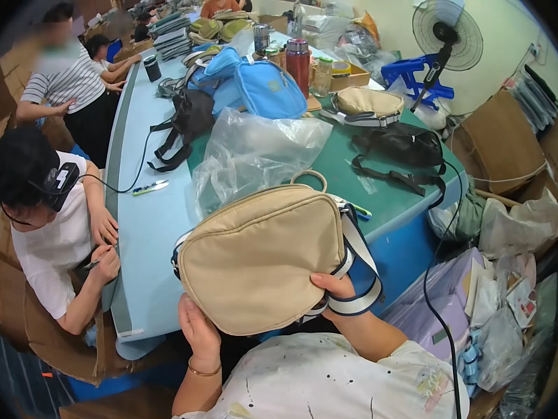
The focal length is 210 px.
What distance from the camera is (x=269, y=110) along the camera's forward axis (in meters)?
0.56

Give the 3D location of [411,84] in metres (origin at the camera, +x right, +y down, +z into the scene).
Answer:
(1.039, -0.999, 1.230)

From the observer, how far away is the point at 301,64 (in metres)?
0.59

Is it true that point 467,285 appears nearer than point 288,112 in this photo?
No

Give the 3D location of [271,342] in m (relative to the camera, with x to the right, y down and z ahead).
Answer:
(-0.018, 0.314, 0.436)

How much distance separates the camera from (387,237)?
1216 mm

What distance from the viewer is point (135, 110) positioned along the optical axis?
740 millimetres

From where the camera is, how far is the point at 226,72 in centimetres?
59.5

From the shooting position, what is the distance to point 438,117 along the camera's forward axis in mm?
1187

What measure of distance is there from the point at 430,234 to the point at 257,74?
150.5 cm

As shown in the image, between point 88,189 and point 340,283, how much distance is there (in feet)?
2.44

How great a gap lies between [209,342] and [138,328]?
0.796ft

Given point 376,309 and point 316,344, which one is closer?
point 316,344

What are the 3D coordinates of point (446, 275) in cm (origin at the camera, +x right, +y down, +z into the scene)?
(84.1, 31.6, 78.8)

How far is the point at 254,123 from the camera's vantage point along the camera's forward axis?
52.2cm

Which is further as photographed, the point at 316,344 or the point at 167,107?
the point at 167,107

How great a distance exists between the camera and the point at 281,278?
0.28 m

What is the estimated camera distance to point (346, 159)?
1.869 feet

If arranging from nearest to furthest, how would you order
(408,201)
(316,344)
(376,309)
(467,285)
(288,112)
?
(316,344)
(408,201)
(288,112)
(467,285)
(376,309)

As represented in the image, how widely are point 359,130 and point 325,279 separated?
0.51 meters

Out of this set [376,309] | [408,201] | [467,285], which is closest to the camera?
[408,201]

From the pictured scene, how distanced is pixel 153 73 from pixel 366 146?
45.34 inches

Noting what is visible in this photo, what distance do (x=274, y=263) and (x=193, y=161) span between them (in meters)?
0.44
